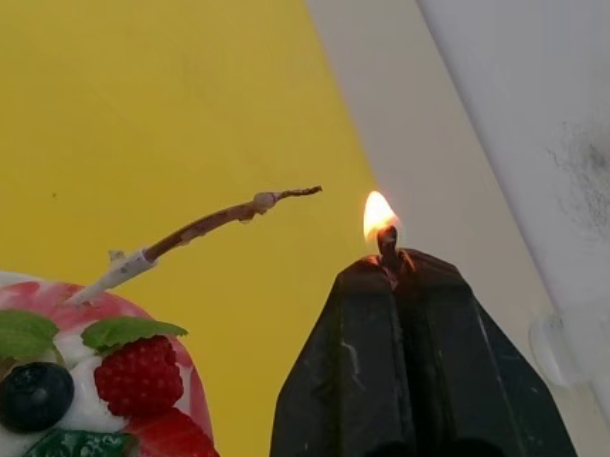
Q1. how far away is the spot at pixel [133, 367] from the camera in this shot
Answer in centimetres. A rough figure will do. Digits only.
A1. 13

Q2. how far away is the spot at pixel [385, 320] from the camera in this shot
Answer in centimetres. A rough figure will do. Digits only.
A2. 7

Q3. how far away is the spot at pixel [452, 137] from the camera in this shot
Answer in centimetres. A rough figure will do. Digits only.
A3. 61

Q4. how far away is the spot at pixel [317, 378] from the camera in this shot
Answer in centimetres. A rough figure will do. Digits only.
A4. 7

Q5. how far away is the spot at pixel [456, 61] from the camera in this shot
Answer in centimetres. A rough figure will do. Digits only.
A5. 71

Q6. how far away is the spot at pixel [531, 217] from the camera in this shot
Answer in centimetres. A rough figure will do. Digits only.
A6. 64

